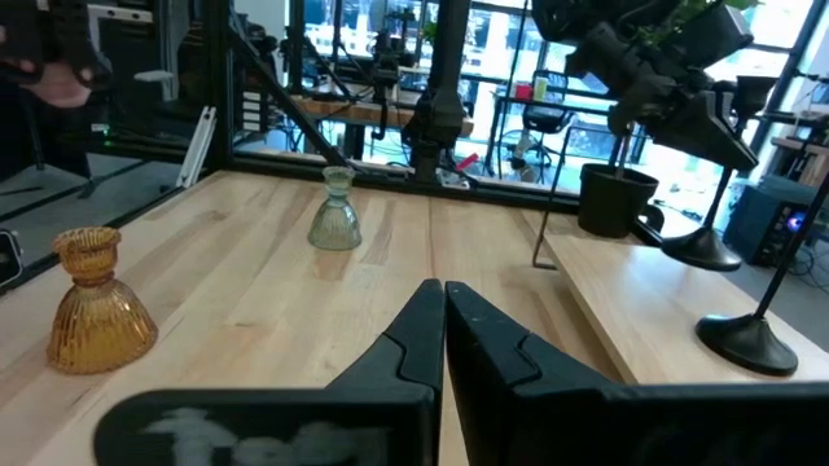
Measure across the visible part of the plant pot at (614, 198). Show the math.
Actual size: about 9.7 cm
Edges: (581, 196), (643, 208)
Size in pixels = sqrt((643 - 581)^2 + (208 - 196)^2) = 63 px
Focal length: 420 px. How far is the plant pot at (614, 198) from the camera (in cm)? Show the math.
Distance = focal length * actual size / size in pixels = 420 * 9.7 / 63 = 64.7 cm
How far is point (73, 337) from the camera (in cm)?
29.4
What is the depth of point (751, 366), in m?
0.33
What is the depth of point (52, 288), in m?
0.38
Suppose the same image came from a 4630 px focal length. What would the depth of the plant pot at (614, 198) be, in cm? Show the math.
Distance = focal length * actual size / size in pixels = 4630 * 9.7 / 63 = 712.9 cm
